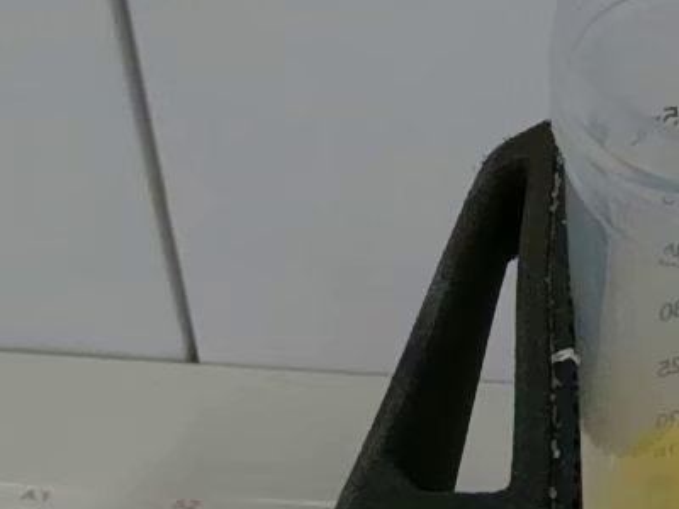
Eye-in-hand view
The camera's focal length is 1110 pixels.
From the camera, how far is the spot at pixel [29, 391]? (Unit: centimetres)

42.2 centimetres.

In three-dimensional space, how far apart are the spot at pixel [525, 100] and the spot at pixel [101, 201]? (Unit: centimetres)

14.0 centimetres.

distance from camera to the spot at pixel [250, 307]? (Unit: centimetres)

40.3 centimetres.

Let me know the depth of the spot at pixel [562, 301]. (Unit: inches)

3.5 inches.

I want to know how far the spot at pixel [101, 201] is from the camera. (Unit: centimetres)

37.6 centimetres.

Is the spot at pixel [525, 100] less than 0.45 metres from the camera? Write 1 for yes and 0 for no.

1

